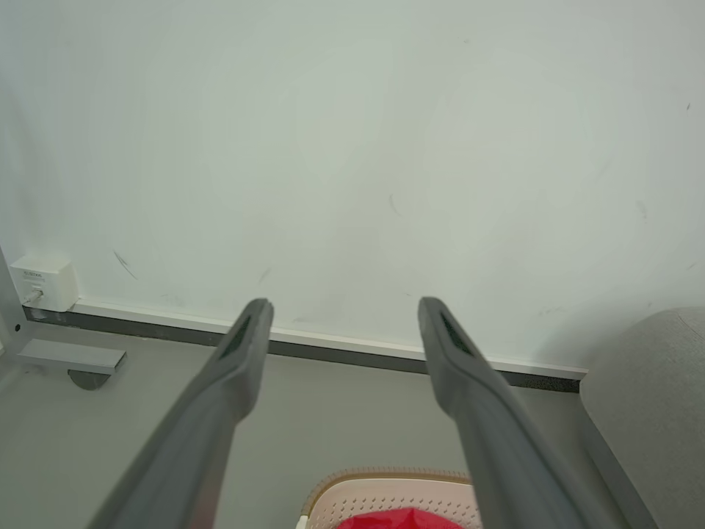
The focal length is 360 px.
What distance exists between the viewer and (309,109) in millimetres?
539

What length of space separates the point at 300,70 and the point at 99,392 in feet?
2.077

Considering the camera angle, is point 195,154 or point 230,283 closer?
point 195,154

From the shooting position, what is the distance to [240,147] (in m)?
0.562

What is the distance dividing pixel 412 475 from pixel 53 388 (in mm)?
621

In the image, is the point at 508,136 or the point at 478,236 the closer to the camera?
the point at 508,136

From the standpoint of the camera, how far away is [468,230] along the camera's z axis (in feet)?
2.097

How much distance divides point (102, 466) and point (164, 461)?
0.617m

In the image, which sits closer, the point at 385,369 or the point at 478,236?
the point at 478,236

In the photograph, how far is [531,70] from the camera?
1.710 ft

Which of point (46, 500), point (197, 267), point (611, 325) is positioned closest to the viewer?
point (46, 500)

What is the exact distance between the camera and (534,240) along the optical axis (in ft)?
2.138

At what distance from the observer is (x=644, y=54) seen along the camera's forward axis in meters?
0.513

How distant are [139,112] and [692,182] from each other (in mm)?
896

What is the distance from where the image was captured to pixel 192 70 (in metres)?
0.509

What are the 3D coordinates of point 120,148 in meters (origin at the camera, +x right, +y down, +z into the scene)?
(-0.371, -0.185, 0.558)

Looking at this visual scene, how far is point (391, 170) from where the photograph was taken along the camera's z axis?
58.6 centimetres

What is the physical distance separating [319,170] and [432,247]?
0.241 m

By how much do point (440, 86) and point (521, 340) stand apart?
53.3cm

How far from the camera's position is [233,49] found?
499 millimetres

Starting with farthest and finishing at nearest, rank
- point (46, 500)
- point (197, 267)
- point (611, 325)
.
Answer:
point (611, 325), point (197, 267), point (46, 500)

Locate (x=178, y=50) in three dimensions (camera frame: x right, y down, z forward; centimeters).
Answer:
(-24.3, -30.1, 49.7)

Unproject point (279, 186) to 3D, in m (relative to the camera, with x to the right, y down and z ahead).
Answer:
(-0.121, -0.128, 0.595)
